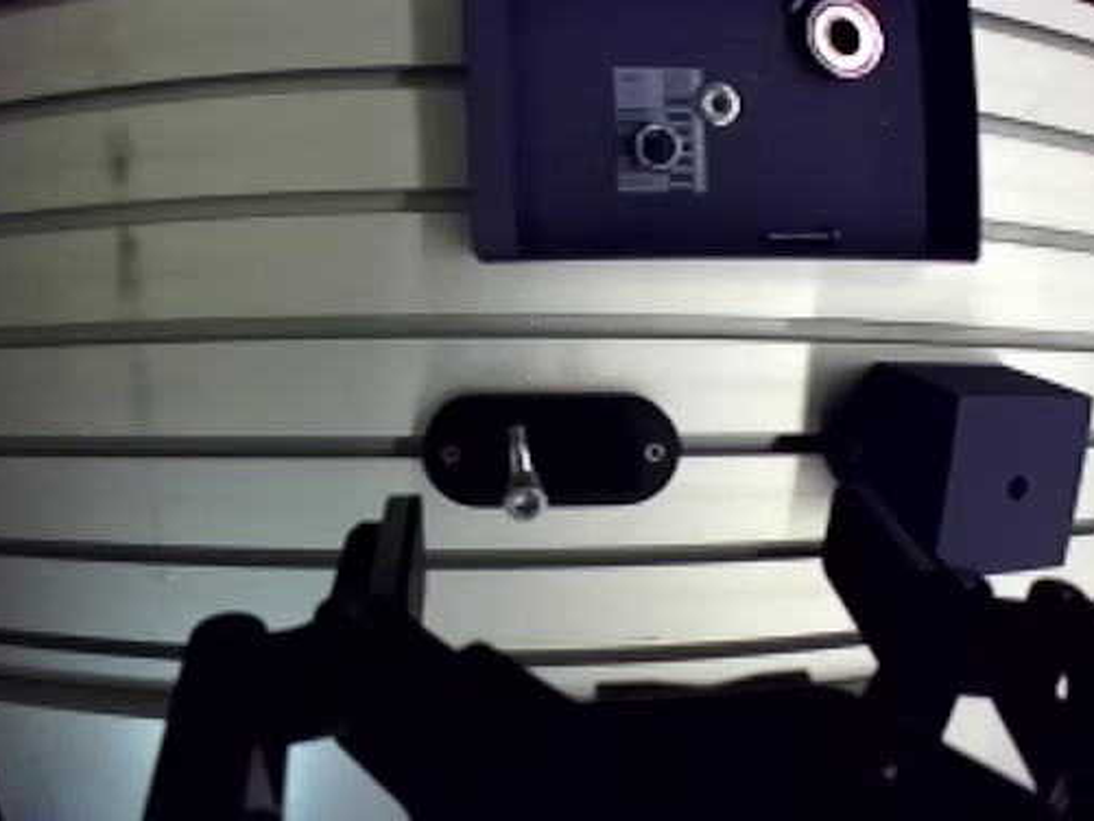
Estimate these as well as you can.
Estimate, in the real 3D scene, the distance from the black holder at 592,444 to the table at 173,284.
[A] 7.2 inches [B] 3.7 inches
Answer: [A] 7.2 inches
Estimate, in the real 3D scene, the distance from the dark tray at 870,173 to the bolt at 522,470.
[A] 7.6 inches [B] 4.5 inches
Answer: [A] 7.6 inches
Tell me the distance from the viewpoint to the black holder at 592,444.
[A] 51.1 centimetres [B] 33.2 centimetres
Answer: [B] 33.2 centimetres
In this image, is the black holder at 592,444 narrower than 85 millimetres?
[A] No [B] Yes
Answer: [B] Yes
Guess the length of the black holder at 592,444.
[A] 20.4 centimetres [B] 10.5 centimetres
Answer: [B] 10.5 centimetres
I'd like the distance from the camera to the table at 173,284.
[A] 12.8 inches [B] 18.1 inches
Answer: [A] 12.8 inches
